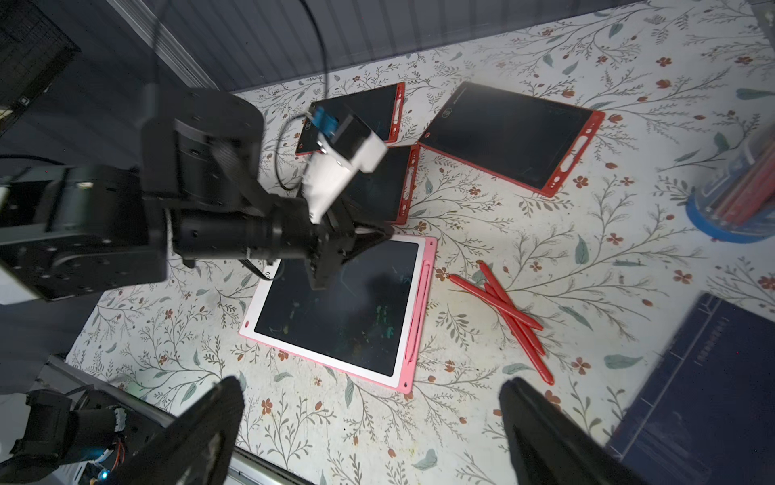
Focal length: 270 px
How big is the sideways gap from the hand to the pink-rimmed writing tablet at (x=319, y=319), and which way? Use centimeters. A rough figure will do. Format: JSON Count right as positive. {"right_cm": -8}
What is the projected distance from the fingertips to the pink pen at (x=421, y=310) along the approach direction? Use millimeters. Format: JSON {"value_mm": 209}
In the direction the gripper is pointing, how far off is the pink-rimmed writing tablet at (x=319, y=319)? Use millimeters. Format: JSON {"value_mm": 234}
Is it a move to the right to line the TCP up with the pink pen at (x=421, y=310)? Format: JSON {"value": true}
